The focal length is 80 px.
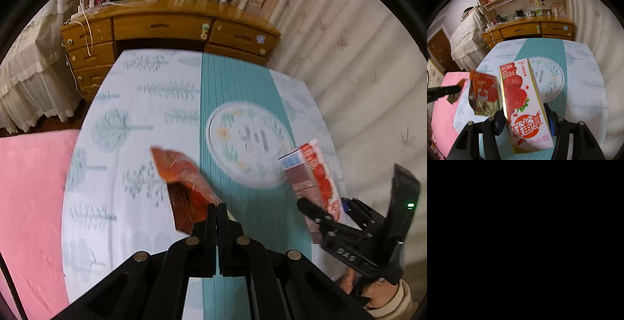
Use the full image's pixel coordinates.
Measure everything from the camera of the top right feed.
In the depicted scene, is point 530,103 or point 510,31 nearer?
point 530,103

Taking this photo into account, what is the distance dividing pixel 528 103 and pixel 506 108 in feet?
0.09

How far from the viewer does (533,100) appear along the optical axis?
0.287 ft

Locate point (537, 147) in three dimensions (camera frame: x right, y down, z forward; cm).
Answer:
(1.3, 7.0, 6.1)

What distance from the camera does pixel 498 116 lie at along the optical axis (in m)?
0.08

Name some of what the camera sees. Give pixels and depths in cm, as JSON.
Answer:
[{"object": "strawberry milk carton", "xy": [522, 98], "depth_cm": 9.0}]

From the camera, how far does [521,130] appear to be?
7.3 cm

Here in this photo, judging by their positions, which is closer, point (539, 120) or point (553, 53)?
point (539, 120)

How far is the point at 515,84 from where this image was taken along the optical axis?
0.10 metres

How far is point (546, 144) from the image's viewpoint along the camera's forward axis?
62 millimetres

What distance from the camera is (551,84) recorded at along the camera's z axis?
0.23 m

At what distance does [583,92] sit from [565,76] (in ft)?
0.28

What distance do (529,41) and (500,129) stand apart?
1.479ft

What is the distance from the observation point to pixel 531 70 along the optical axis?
0.349 feet

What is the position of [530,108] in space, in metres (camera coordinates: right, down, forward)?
(0.006, 0.028, 0.084)

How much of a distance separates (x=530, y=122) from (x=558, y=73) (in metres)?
0.21

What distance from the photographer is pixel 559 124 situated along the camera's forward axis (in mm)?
66

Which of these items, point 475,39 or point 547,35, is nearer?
point 547,35
